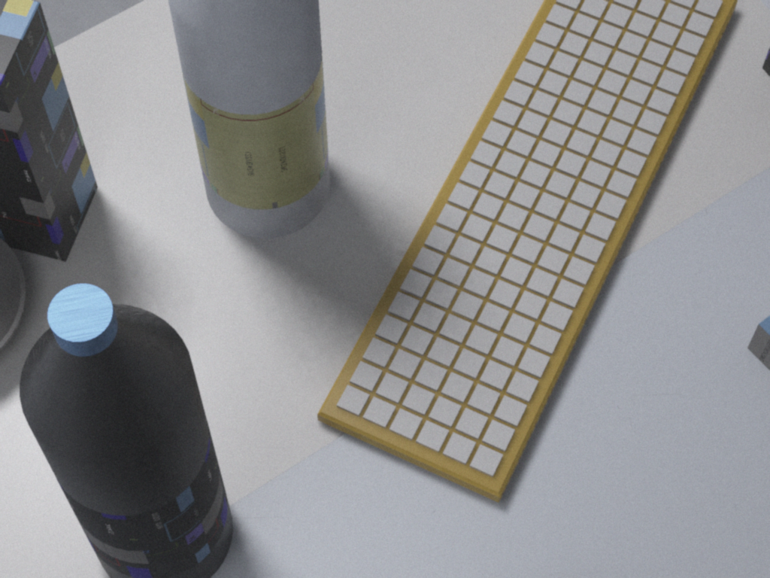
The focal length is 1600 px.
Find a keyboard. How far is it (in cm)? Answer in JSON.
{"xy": [523, 236], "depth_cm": 109.3}
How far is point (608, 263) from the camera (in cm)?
108.7
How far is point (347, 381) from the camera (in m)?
1.047
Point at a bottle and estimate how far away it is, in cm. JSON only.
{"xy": [128, 437], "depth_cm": 78.2}
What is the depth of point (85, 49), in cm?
118.6
